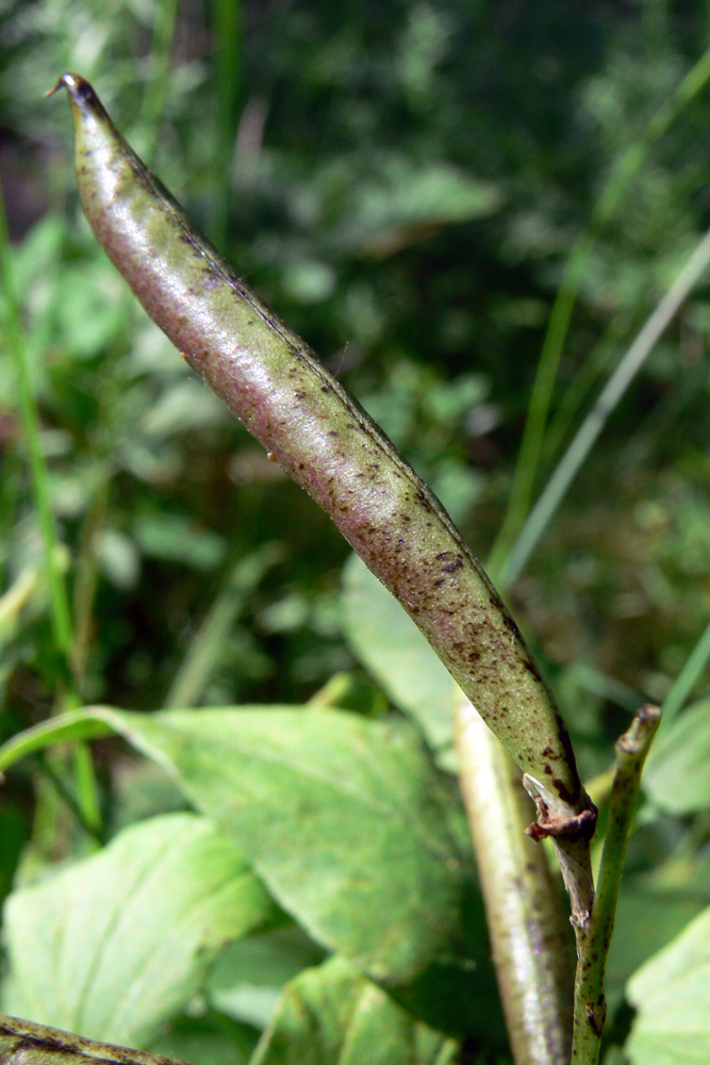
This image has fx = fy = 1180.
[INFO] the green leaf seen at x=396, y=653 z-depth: 12.7 cm
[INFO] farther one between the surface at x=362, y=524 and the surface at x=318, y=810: the surface at x=318, y=810
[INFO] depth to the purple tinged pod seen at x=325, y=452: 7.4 cm
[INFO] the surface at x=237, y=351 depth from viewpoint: 7.5 cm
